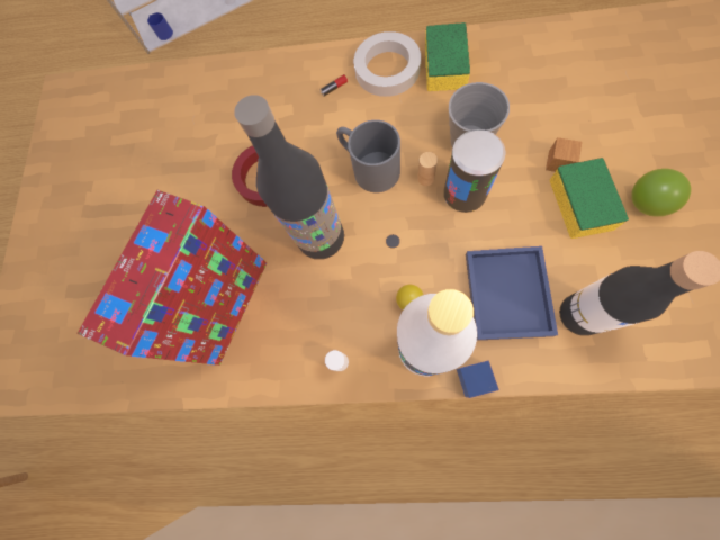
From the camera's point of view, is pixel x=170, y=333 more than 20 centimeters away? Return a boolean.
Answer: true
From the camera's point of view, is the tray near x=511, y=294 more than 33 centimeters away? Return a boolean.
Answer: true
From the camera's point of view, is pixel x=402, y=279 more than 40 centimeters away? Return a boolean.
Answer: true
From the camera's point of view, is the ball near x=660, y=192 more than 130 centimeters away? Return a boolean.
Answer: false
